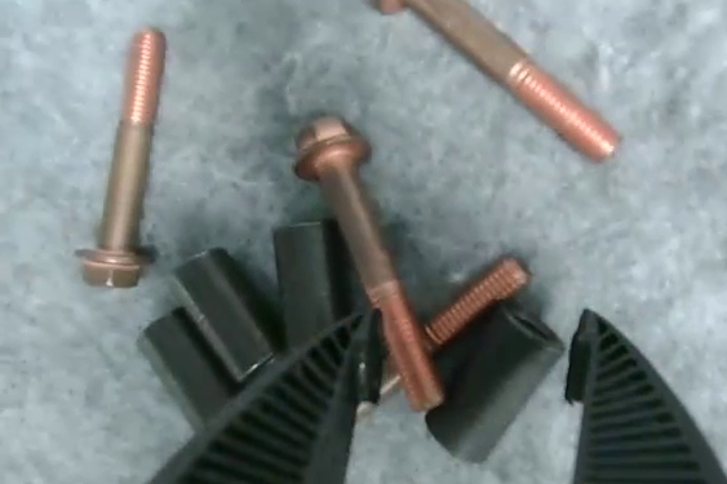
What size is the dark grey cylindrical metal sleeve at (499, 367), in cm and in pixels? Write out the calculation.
Real size ≈ 3.5 cm
Edge pixels: (442, 445), (535, 319)
Size in the image = √((535 − 442)² + (445 − 319)²) = 157 px
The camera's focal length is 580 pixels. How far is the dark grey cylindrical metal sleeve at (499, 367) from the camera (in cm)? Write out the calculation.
Depth = focal length × real size ÷ size in the image = 580 × 3.5 ÷ 157 = 12.9 cm
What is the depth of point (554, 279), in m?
0.140
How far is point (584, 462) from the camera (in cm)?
8.5
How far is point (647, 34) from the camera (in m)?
0.135
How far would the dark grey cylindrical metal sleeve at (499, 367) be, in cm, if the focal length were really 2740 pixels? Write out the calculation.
Depth = focal length × real size ÷ size in the image = 2740 × 3.5 ÷ 157 = 61.1 cm
